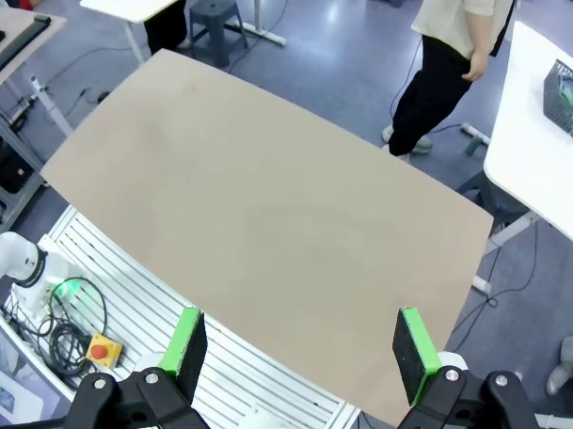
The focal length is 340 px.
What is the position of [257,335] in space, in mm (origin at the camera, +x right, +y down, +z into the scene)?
(-63, 257, 693)

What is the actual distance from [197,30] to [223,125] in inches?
77.02

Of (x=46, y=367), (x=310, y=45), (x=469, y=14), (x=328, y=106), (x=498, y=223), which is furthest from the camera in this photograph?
(x=310, y=45)

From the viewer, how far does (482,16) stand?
80.4 cm

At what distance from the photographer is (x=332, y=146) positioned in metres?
0.889

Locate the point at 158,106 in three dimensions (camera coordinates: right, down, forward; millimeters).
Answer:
(-385, -326, 943)

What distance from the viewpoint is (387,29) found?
8.145 feet

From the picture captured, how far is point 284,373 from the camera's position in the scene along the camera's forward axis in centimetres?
78.5

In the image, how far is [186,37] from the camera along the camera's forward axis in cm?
233.4

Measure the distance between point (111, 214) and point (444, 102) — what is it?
1.275 metres

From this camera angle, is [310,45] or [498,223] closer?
[498,223]

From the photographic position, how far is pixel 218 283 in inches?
29.00

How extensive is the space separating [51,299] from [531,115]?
1.694 meters

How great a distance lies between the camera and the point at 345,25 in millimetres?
2482

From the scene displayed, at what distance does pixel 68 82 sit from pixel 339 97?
2.169 meters

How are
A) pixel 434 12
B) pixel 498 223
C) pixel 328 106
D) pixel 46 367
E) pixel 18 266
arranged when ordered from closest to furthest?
1. pixel 18 266
2. pixel 46 367
3. pixel 434 12
4. pixel 498 223
5. pixel 328 106

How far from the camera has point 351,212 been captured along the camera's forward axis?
812 mm

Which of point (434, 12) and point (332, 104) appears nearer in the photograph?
point (434, 12)

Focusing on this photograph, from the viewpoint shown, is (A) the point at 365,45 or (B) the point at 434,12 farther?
(A) the point at 365,45

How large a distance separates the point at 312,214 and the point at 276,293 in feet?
0.681

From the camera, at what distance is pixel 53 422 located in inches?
15.20

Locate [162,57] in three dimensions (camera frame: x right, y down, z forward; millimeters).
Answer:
(-430, -544, 1040)

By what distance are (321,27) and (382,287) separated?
240.3 cm
